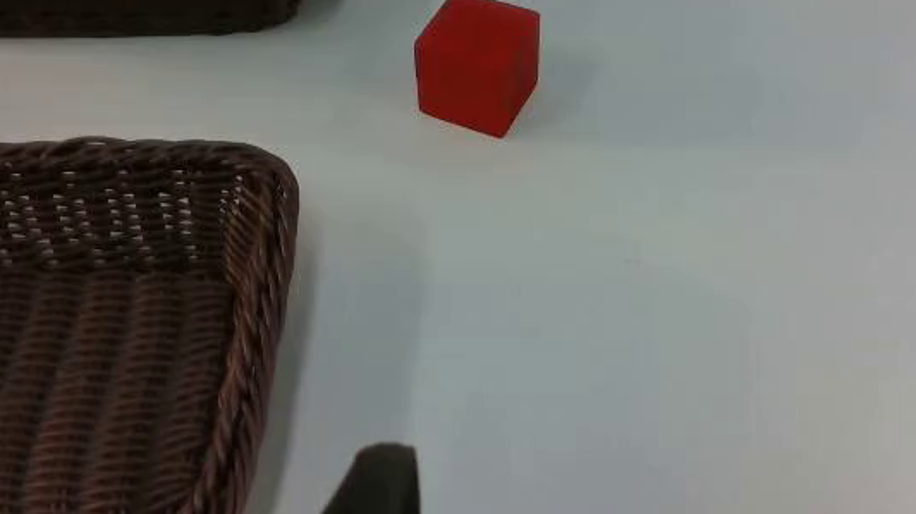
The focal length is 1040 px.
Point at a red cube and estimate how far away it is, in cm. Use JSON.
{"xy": [478, 45], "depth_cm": 51.8}
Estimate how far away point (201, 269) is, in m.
0.47
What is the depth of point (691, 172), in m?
0.52
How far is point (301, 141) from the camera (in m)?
0.55
